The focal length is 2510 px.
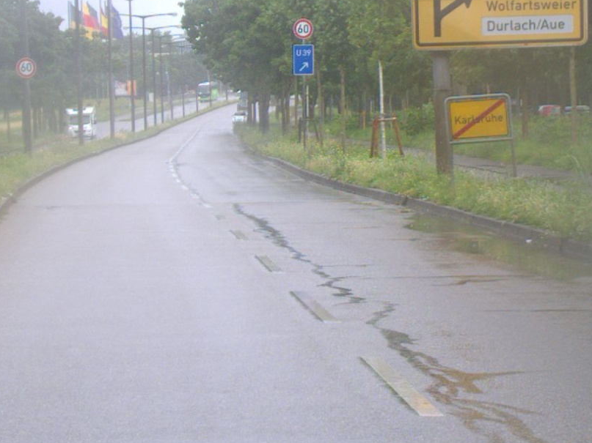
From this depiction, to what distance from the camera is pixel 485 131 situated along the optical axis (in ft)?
128

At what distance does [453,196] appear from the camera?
39199 millimetres

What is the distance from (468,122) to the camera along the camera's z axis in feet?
127

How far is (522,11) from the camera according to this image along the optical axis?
43.7 m

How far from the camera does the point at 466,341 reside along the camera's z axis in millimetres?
38838

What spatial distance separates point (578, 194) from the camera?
97.8 feet
